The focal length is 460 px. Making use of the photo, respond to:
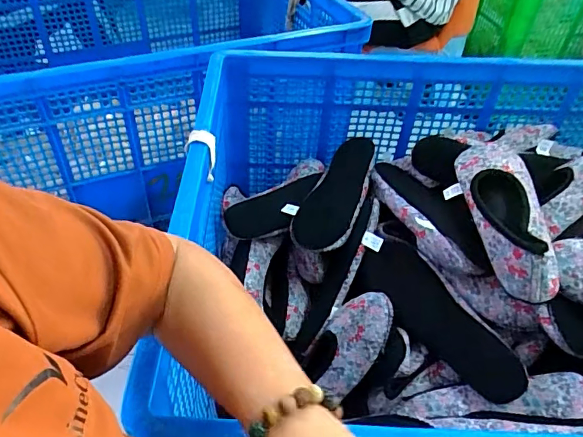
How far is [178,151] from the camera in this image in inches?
37.22

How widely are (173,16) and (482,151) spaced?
1.08 meters

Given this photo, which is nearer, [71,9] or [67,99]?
[67,99]

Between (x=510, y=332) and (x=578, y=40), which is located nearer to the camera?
(x=510, y=332)

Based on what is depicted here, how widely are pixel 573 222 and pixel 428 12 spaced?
0.93 metres

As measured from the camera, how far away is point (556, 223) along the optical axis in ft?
2.21

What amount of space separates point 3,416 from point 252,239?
1.957 ft

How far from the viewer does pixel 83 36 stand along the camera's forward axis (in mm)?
1331

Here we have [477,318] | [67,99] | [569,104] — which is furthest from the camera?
[569,104]

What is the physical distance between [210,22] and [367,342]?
3.945ft

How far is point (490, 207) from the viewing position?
630mm

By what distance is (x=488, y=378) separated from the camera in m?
0.62

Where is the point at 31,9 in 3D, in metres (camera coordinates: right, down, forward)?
(-0.733, -0.591, 1.257)

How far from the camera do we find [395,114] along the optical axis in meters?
0.88

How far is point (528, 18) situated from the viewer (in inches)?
60.18

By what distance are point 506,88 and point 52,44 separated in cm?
120.9

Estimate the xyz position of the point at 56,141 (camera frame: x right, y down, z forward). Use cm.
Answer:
(-44.0, -14.5, 83.9)

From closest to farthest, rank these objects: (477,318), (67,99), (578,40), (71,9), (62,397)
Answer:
(62,397) → (477,318) → (67,99) → (71,9) → (578,40)

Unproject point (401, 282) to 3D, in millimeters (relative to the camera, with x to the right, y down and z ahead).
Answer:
(160, 94, 693)

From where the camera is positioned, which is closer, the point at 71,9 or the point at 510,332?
the point at 510,332

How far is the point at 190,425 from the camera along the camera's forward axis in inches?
13.61

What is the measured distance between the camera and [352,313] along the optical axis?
2.196 feet

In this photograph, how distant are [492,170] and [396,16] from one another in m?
0.89
